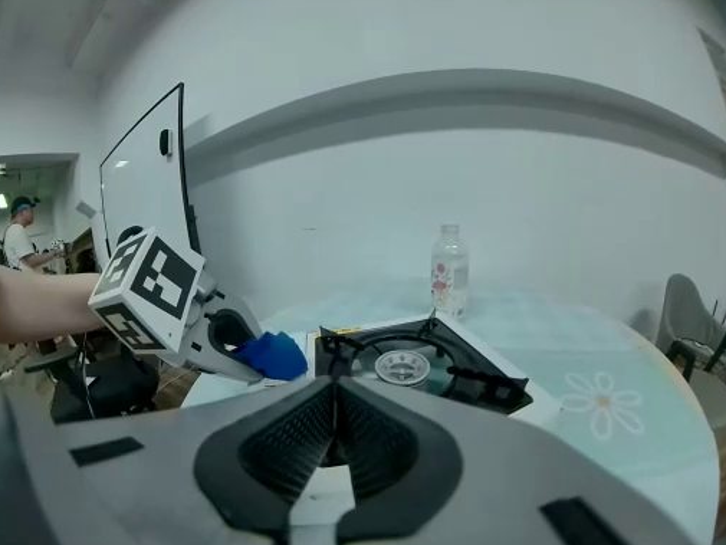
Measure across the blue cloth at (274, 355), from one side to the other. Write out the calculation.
True size ≈ 5.1 cm
Opposite edges: (263, 373), (287, 335)
Apparent size = sqrt((287 - 263)^2 + (373 - 335)^2) = 45 px
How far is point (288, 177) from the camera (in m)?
0.922
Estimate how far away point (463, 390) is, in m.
0.192
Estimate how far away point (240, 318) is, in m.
0.243
